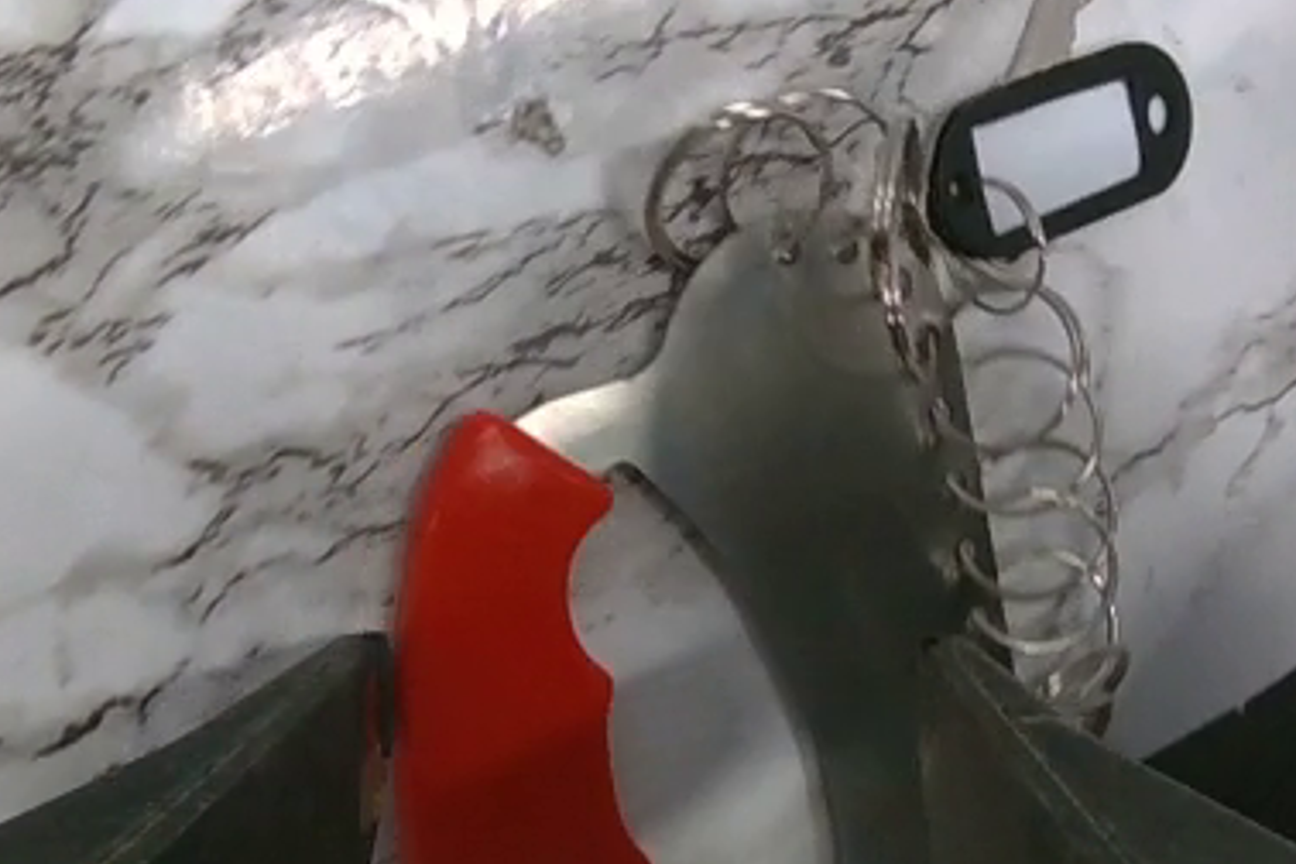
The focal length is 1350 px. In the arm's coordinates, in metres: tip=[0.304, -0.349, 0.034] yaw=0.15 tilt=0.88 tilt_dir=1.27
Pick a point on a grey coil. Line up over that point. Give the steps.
Grey coil: pixel (1033, 481)
Where the gripper would land: (598, 644)
Offset right in the picture ≈ 0.069 m
Offset up in the picture ≈ 0.016 m
Picture right, in the arm's axes = (cos(yaw), sin(yaw)) = (cos(0.15), sin(0.15)) = (0.989, 0.149)
Picture up, in the arm's axes = (-sin(yaw), cos(yaw)) = (-0.149, 0.989)
Move = offset right × picture right + offset up × picture up = 0.069 × (0.989, 0.149) + 0.016 × (-0.149, 0.989) = (0.066, 0.026) m
Target = tip + move = (0.304, -0.349) + (0.066, 0.026) = (0.370, -0.323) m
Length of the move = √(0.066² + 0.026²) = 0.071 m
Lined up before the move (within 0.02 m)? 0.071 ≥ 0.02, so no
